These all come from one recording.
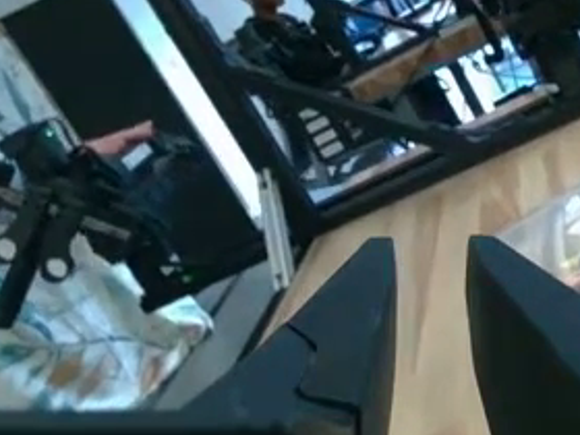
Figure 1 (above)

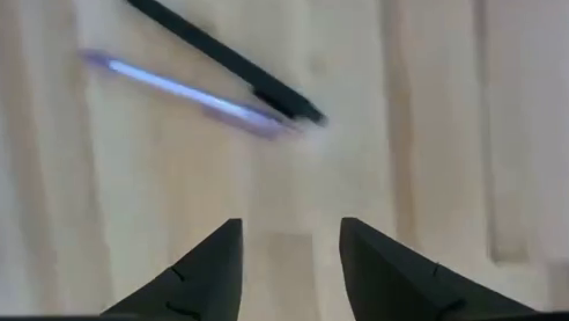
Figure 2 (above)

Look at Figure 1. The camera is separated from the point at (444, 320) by 20.2 inches.
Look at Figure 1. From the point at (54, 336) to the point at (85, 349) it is 6.8 inches.
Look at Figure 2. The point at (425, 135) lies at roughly 7.8 inches from the camera.
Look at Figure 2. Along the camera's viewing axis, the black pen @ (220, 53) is 8.3 inches out.
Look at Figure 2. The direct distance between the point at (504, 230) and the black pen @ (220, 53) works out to 6.9 inches.
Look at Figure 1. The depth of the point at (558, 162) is 25.0 inches.
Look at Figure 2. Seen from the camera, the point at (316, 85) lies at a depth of 8.2 inches.
